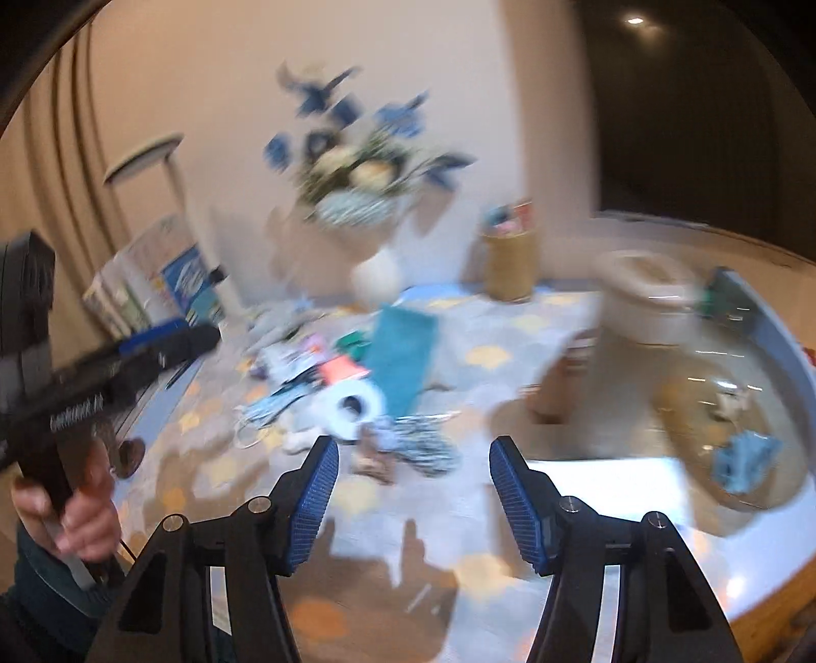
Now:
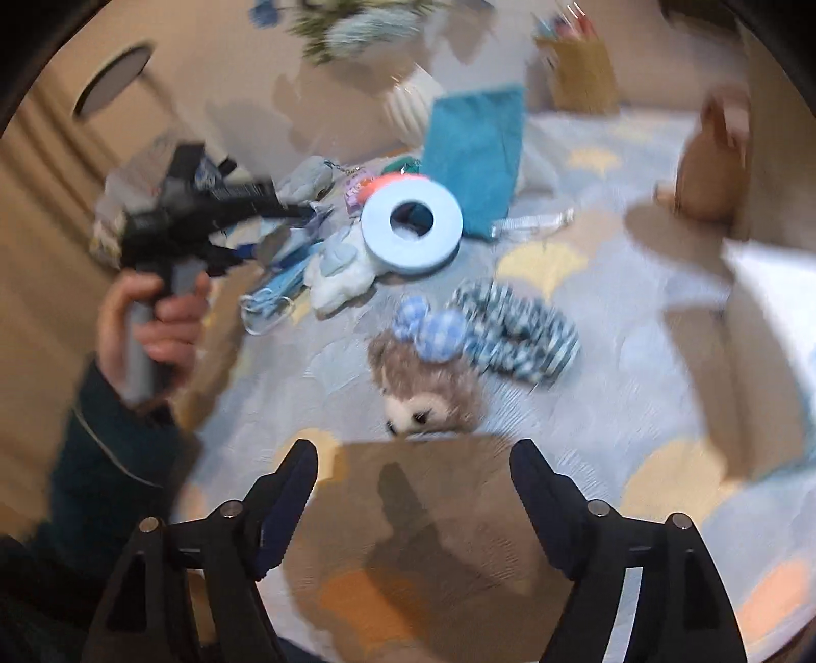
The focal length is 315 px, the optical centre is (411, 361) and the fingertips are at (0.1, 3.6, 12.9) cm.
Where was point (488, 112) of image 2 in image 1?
[414, 331]
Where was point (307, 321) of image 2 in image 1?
[277, 451]
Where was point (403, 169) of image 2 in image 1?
[354, 347]
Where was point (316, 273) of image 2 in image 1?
[290, 425]
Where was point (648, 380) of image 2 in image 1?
[468, 522]
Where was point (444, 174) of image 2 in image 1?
[380, 370]
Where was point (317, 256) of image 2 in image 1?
[289, 410]
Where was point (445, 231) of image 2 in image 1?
[372, 418]
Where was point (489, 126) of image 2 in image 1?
[414, 342]
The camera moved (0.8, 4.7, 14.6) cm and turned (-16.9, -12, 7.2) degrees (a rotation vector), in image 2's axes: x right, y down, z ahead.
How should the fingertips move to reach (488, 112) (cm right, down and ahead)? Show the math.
Match in image 1: (414, 331)
Lens distortion: too large to triangulate
Depth by eye ≈ 17.9 cm
Right of the camera ≈ 5.9 cm
Down from the camera ≈ -18.9 cm
Offset = (right, down, depth) - fingertips = (5.9, -18.9, 17.9) - (0.1, 3.6, 12.9) = (5.8, -22.5, 5.0) cm
Is that point where the fingertips would close? no
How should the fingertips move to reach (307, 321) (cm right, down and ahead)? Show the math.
Match in image 1: (277, 451)
Lens distortion: too large to triangulate
Depth by eye ≈ 24.7 cm
Right of the camera ≈ -8.5 cm
Down from the camera ≈ -3.3 cm
Offset = (right, down, depth) - fingertips = (-8.5, -3.3, 24.7) - (0.1, 3.6, 12.9) = (-8.6, -6.9, 11.8) cm
Is that point where the fingertips would close? no
